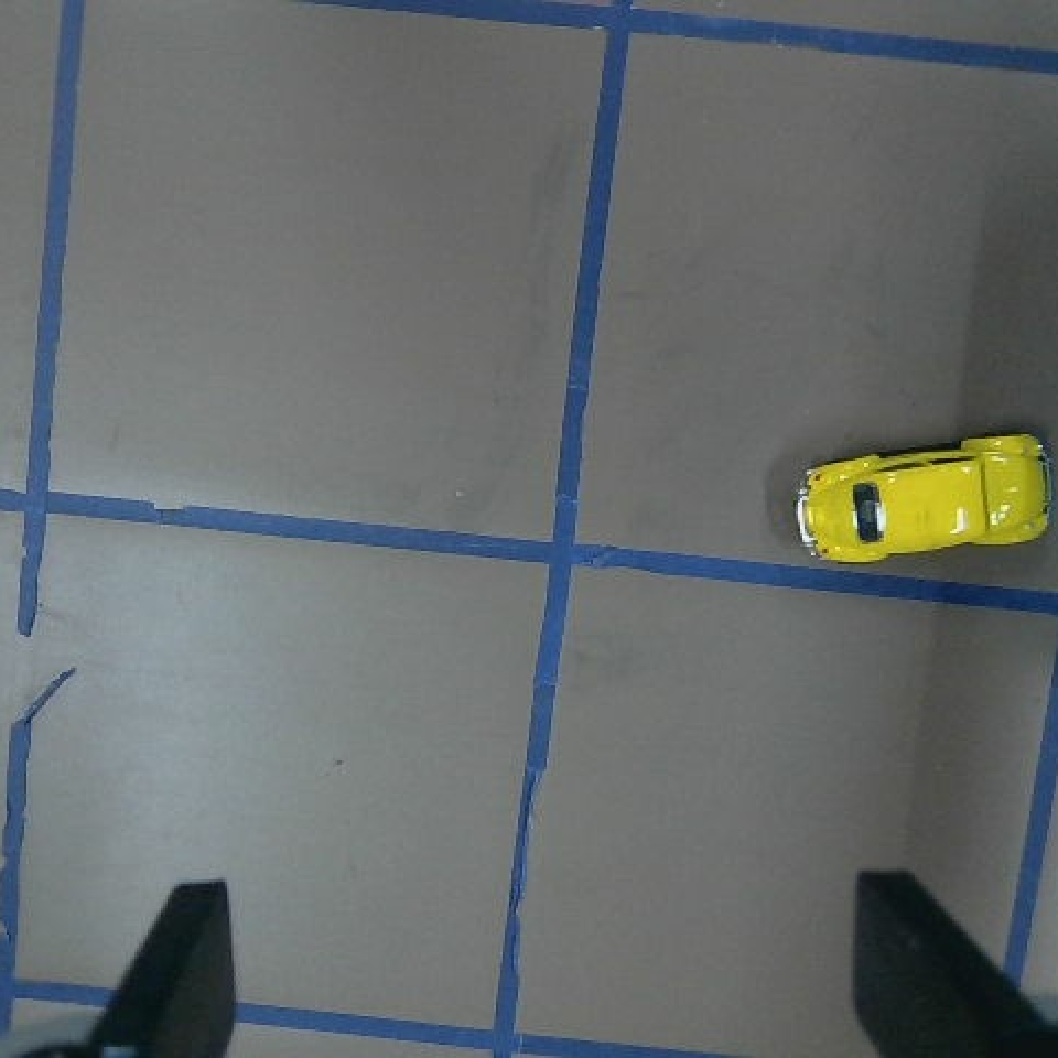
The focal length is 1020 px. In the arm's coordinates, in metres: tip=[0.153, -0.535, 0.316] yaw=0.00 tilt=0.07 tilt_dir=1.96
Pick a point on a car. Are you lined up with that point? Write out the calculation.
Car: at (865, 508)
Where the gripper would land: (508, 632)
Gap right in the image ≈ 0.156 m
Gap up in the image ≈ 0.057 m
Image right, in the arm's axes = (cos(yaw), sin(yaw)) = (cos(0.00), sin(0.00)) = (1.000, 0.000)
Image up, in the arm's axes = (-sin(yaw), cos(yaw)) = (0.000, 1.000)
Move = gap right × image right + gap up × image up = 0.156 × (1.000, 0.000) + 0.057 × (0.000, 1.000) = (0.156, 0.057) m
Goal = tip + move = (0.153, -0.535) + (0.156, 0.057) = (0.309, -0.478) m
Distance to move = √(0.156² + 0.057²) = 0.166 m
Lined up (within 0.02 m)? 0.166 ≥ 0.02, so no
